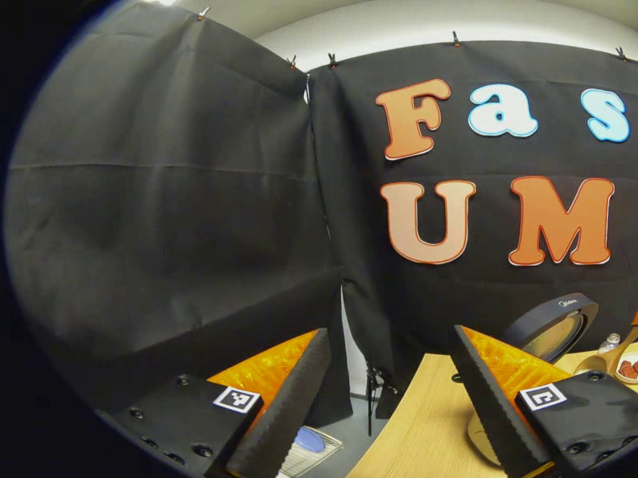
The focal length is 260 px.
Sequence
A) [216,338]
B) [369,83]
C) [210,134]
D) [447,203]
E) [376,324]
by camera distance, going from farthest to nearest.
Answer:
[376,324]
[369,83]
[447,203]
[210,134]
[216,338]

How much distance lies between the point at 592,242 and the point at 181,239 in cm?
105.9

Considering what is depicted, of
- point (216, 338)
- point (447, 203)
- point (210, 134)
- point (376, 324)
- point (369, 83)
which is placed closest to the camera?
point (216, 338)

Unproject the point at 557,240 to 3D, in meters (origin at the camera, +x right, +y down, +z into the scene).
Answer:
(0.662, 0.020, 0.491)

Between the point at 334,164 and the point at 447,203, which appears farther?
the point at 334,164

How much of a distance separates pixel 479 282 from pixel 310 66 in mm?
1232

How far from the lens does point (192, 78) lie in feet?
1.587

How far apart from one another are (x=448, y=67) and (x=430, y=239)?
697 millimetres

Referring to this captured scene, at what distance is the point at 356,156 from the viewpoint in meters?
0.869

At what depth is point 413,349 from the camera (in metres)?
0.911

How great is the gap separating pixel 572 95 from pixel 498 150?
15.33 inches

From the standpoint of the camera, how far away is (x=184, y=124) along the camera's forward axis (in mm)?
489

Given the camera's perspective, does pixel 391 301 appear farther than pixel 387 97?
Yes

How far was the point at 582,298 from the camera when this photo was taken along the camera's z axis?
0.219 m

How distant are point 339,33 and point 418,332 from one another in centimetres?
156.8

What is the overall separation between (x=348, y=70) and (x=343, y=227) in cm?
72.5

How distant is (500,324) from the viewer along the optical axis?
63.7cm

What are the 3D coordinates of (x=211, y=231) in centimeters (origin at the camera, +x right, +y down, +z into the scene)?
(-24.6, -1.4, 55.1)

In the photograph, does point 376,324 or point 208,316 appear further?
point 376,324

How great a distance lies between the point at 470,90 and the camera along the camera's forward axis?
58.3 cm

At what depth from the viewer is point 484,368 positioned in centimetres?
8.4

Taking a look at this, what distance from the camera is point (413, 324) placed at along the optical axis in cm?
87.0

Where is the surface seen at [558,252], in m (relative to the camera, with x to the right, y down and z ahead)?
(0.669, 0.062, 0.493)
